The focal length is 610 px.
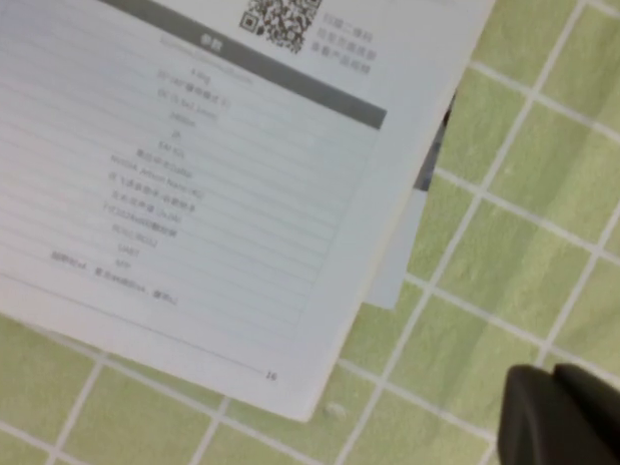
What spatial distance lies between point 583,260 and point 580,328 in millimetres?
26

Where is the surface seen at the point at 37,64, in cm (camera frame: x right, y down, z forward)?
(-9.2, -5.6, 20.7)

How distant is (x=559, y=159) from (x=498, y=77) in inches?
1.49

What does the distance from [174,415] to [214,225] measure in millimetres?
72

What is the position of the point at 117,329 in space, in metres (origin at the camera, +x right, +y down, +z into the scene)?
(-0.067, 0.034, 0.212)

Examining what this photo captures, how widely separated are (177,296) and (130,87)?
2.89 inches

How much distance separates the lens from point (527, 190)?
228 millimetres

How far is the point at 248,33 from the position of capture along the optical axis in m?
0.214

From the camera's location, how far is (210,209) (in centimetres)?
21.4

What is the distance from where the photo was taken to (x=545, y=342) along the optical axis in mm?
229

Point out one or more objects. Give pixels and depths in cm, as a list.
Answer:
- loose sheet [392, 266]: 22.4 cm

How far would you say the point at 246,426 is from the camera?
0.224m

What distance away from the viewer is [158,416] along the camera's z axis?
22.2 cm

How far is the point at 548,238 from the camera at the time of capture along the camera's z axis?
8.98 inches

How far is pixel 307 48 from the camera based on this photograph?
21.7cm
